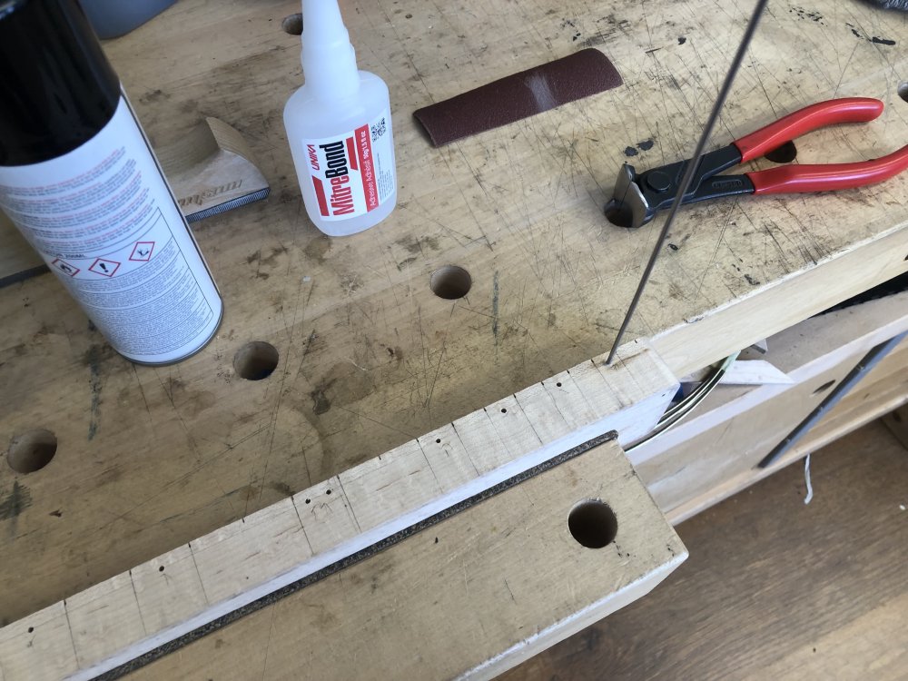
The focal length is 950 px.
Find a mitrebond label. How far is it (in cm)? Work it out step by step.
Location: (352, 170)
Edges: (322, 218), (388, 112)
Size in pixels = sqrt((388 - 322)^2 + (218 - 112)^2) = 125 px
Actual size ≈ 5.2 cm
Depth = focal length * actual size / size in pixels = 950 * 5.2 / 125 = 39.5 cm
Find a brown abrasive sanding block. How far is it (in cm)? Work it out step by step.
Location: (518, 95)
Edges: (422, 126), (613, 66)
Size in pixels = sqrt((613 - 422)^2 + (126 - 66)^2) = 200 px
Actual size ≈ 9.7 cm
Depth = focal length * actual size / size in pixels = 950 * 9.7 / 200 = 46.1 cm
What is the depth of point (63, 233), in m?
0.314
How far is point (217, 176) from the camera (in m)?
0.422
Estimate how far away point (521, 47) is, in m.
0.490
